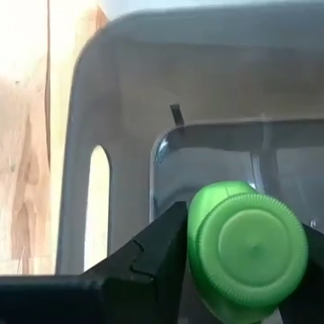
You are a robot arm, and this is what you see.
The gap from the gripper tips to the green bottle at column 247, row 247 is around 4.5 cm.
